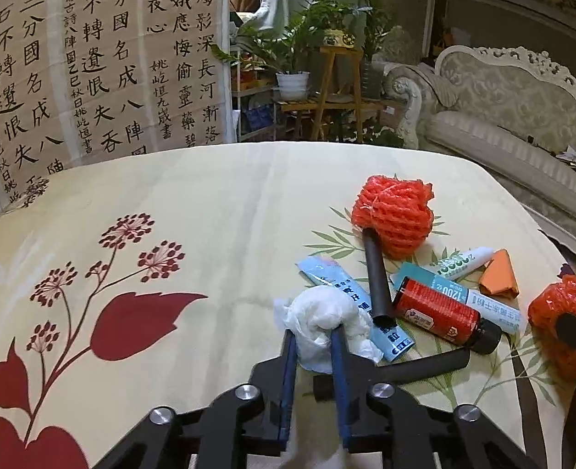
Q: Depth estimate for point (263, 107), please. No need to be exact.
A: 1.44 m
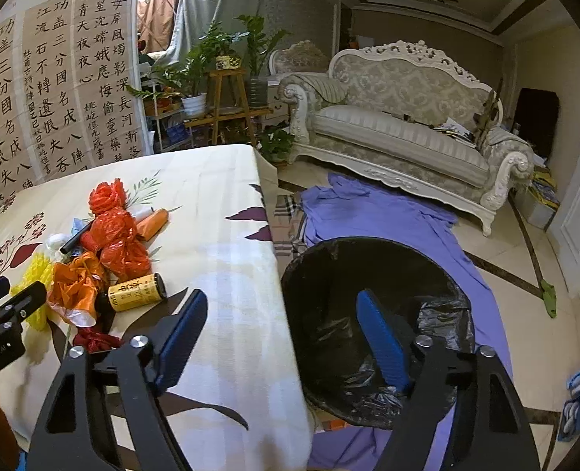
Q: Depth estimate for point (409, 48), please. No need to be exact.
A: 1.47 m
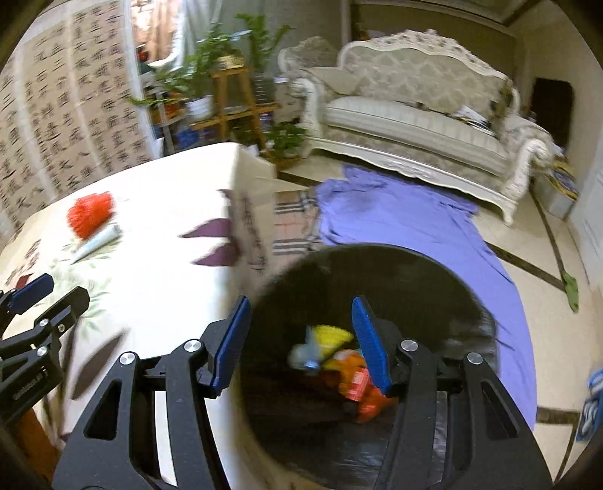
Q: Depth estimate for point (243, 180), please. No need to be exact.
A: 0.35 m
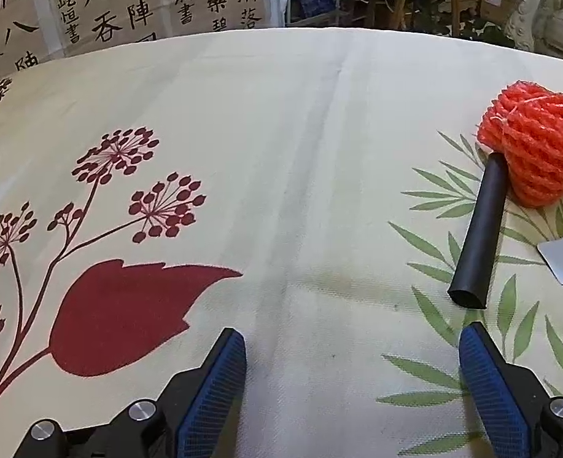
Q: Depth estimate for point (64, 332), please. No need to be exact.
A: 0.13 m
